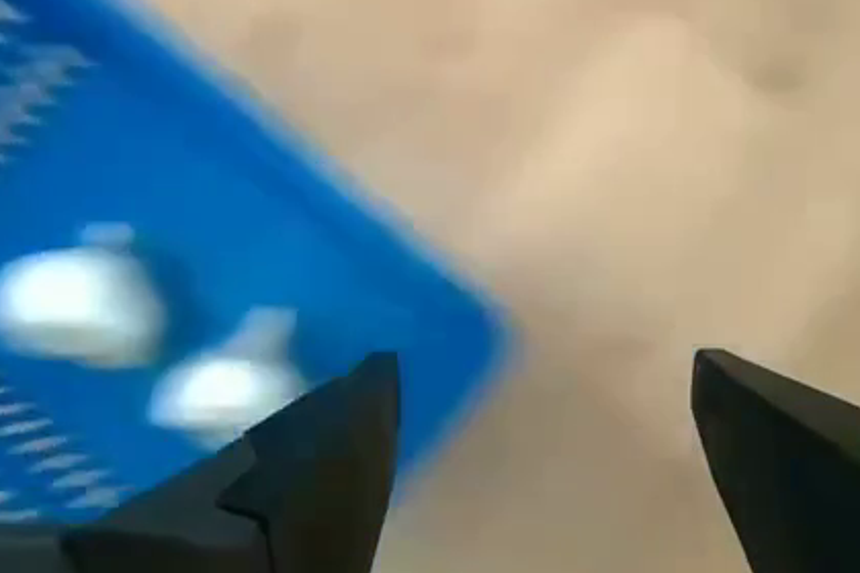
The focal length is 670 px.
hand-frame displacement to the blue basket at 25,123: Left 138 mm, then up 33 mm, then forward 90 mm.
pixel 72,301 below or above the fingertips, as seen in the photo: Above.
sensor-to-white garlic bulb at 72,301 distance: 163 mm.
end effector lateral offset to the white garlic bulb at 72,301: Left 112 mm.
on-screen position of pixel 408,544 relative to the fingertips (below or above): Below.
